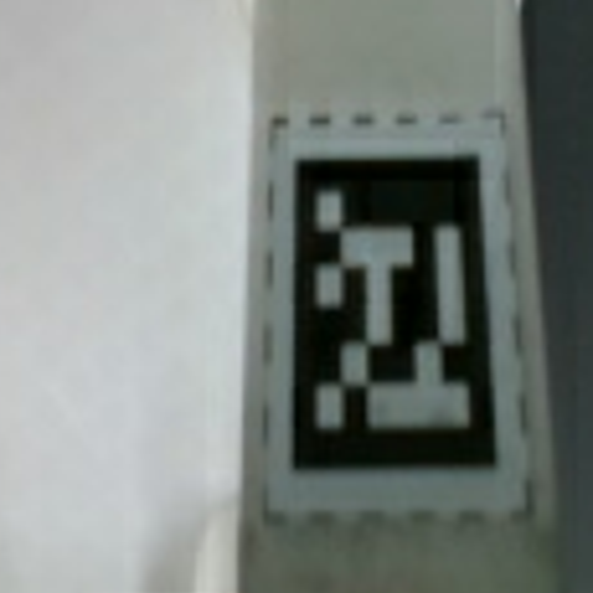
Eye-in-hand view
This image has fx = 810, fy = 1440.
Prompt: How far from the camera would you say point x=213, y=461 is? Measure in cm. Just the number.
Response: 23

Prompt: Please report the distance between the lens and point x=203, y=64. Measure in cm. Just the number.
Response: 20

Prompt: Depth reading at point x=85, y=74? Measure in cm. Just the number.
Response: 20

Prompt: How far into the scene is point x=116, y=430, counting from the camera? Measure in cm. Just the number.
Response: 23

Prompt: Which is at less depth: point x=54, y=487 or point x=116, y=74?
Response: point x=116, y=74

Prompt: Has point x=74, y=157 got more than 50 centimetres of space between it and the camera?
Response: no

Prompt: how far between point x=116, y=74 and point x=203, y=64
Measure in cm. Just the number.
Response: 2

